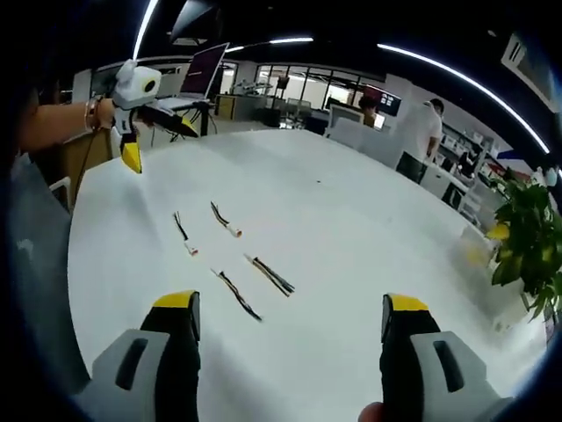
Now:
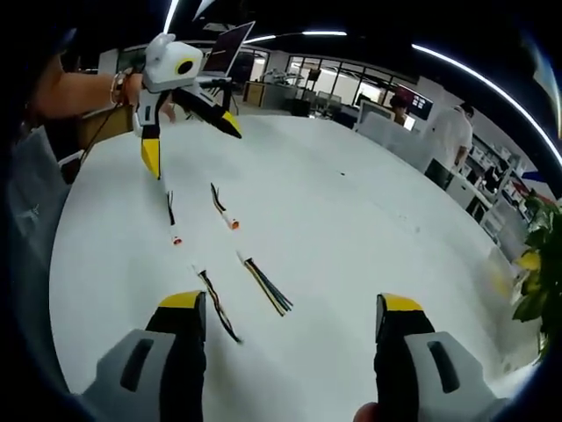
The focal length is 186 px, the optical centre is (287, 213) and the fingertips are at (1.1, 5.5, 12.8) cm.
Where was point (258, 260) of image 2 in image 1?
[262, 257]
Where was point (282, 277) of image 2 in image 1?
[286, 269]
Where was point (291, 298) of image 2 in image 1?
[292, 283]
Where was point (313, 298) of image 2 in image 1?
[313, 284]
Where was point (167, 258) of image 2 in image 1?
[187, 266]
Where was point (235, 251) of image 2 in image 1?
[243, 253]
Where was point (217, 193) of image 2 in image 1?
[217, 210]
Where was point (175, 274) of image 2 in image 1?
[198, 277]
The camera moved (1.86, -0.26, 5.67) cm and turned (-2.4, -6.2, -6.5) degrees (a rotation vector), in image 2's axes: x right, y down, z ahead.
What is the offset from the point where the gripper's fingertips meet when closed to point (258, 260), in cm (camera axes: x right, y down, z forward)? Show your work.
Match in image 1: (262, 257)
Lens distortion: small
Without the rotation = (262, 257) rotated by (2.4, 6.2, 6.5) degrees = (278, 247)
Parallax in x = 278 - 258 = 20 px
Pixels from centre = 278 - 287 = -9 px
Depth = (focal length * move right - pixels from centre * move ahead) / parallax = (186 * 1.86 - (-9) * 5.67) / 20 = (345.96 - (-51.03)) / 20 = 396.99 / 20 = 19.8 cm
Right of the camera ≈ -3.2 cm
Down from the camera ≈ 5.2 cm
From the fingertips = (right, down, depth) - fingertips = (-3.2, 5.2, 19.8) - (1.1, 5.5, 12.8) = (-4.3, -0.3, 7.0) cm
Between the fingers? no
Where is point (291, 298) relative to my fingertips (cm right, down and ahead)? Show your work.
Match in image 1: (292, 283)
Lens distortion: too large to triangulate
Estimated depth ≈ 16.9 cm
Right of the camera ≈ 0.3 cm
Down from the camera ≈ 8.3 cm
From the fingertips = (right, down, depth) - fingertips = (0.3, 8.3, 16.9) - (1.1, 5.5, 12.8) = (-0.8, 2.8, 4.1) cm
Between the fingers? no
